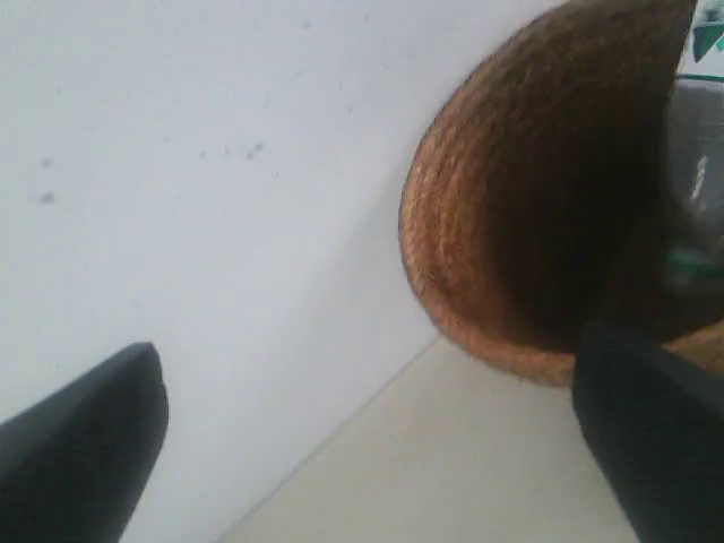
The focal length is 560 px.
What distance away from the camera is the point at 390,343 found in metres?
0.625

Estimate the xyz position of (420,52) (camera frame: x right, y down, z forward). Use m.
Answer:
(0.042, -0.136, 0.392)

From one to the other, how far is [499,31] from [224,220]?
247 mm

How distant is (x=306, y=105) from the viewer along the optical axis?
0.390 metres

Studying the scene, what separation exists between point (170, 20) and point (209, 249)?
18.0 centimetres

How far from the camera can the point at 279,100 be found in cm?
38.1

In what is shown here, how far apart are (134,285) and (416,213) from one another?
233mm

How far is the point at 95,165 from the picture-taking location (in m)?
0.370

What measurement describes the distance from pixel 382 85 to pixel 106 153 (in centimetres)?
19.3

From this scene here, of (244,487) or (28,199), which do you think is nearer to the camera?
(28,199)

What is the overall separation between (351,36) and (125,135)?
160 millimetres

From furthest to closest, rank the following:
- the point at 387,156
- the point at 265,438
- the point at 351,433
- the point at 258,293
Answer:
the point at 265,438 > the point at 351,433 > the point at 258,293 > the point at 387,156

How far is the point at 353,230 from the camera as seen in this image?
1.591 feet

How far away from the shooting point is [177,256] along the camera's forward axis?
0.440 metres

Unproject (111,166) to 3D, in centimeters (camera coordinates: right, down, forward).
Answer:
(-16.6, -5.3, 37.4)

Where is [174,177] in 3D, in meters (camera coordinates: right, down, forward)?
(-0.130, -0.049, 0.394)

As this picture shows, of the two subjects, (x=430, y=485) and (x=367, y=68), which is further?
(x=430, y=485)

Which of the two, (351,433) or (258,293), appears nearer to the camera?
(258,293)

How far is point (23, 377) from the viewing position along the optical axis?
0.473 m

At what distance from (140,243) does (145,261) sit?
0.061 feet

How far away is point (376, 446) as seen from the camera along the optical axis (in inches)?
21.88

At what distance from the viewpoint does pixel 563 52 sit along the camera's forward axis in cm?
39.1

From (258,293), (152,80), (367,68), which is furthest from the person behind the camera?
(258,293)
